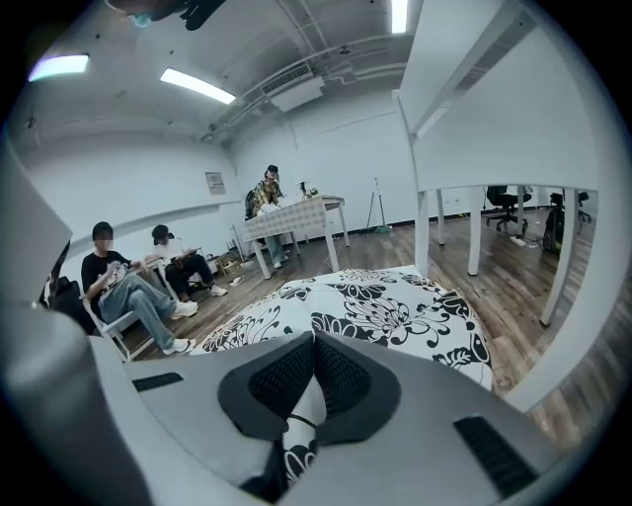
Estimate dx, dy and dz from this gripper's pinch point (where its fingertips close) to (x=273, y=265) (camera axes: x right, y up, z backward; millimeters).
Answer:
(-719, -88, -2259)

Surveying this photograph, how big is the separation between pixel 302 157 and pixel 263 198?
1521 mm

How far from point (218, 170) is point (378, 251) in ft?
12.374

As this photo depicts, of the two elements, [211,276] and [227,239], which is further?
[227,239]

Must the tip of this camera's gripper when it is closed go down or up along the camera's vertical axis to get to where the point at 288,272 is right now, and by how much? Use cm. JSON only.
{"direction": "down", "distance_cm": 14.8}

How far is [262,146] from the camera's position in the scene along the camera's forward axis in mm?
2868

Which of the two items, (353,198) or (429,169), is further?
(353,198)

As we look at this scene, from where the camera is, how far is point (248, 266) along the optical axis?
9.140ft

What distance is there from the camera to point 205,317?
1232 mm

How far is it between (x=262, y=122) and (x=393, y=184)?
3.233 metres

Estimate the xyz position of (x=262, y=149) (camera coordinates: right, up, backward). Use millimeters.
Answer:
(-1281, 2477, -2894)

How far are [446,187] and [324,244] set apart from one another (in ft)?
8.858

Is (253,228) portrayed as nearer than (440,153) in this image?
No

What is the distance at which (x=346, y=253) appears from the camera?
2.020 meters

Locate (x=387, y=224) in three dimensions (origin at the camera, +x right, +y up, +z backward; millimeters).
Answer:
(1388, 632, -2757)

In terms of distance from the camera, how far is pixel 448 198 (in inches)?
85.78

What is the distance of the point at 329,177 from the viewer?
2.775 metres

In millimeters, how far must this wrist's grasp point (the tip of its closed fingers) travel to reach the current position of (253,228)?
1698

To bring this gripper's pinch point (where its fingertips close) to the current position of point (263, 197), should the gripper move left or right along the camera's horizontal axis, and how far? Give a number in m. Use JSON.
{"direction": "left", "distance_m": 0.779}

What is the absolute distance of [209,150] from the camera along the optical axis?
253.9 cm

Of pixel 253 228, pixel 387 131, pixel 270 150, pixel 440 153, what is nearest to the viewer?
pixel 440 153

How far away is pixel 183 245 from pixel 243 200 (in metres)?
2.040

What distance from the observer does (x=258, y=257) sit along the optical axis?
1756 millimetres

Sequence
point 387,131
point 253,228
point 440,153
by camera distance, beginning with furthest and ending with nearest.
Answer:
1. point 387,131
2. point 253,228
3. point 440,153

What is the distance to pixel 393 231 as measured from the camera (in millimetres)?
2438

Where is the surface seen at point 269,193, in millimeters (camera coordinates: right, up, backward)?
(-719, 943, -2053)

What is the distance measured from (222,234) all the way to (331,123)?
3.260 meters
